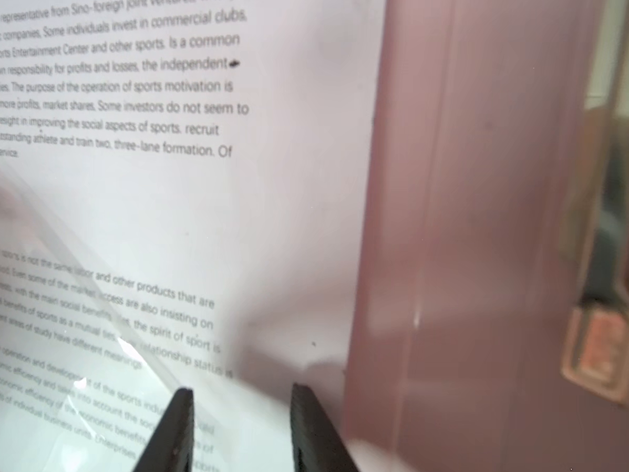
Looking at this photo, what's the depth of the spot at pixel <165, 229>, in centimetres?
10.0cm
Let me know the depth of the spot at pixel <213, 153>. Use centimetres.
9.2cm
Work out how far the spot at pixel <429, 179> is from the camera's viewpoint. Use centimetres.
8.8cm
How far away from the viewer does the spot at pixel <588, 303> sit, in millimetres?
82mm
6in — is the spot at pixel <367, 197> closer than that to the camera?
Yes
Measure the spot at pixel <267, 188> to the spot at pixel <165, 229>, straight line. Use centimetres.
3.5cm
